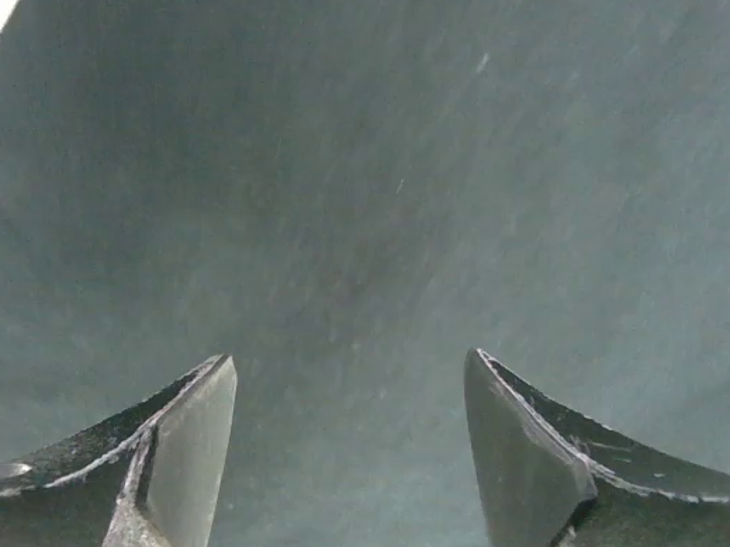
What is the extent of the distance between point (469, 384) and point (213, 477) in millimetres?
68

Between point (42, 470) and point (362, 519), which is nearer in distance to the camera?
point (42, 470)

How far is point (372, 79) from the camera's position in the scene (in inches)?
6.83

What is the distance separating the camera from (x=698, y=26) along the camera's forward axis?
234 millimetres

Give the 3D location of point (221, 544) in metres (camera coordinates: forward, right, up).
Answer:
(0.237, -0.064, -0.121)

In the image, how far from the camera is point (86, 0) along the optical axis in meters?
0.129

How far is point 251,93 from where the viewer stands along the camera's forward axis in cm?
15.7

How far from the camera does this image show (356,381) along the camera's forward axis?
231 millimetres

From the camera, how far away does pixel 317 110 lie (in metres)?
0.169

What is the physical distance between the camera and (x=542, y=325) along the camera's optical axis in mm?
278

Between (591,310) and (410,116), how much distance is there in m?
0.167

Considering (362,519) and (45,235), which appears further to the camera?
(362,519)

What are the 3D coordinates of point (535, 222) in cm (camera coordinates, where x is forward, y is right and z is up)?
(24.0, 7.3, 2.2)

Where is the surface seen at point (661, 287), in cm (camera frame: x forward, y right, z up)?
(31.9, 17.1, -0.8)

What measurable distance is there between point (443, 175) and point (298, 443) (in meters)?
0.126

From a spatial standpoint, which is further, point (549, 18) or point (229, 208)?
point (549, 18)

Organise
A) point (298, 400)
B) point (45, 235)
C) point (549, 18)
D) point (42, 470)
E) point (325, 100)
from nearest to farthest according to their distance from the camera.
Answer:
point (42, 470) → point (45, 235) → point (325, 100) → point (549, 18) → point (298, 400)

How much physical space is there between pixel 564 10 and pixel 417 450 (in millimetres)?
203

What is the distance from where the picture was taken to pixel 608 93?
0.227 m

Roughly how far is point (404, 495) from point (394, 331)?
0.113 metres

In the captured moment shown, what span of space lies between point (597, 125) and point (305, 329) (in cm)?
14.7

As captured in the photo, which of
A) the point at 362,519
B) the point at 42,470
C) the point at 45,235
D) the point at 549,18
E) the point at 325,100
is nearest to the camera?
the point at 42,470

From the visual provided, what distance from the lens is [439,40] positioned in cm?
17.9
